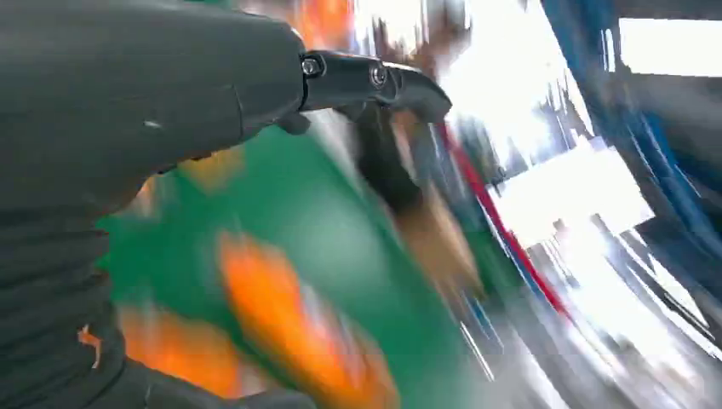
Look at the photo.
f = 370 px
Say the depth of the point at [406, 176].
about 94.5 cm

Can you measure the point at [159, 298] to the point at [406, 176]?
about 69.6 cm

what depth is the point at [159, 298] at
about 33.6 cm

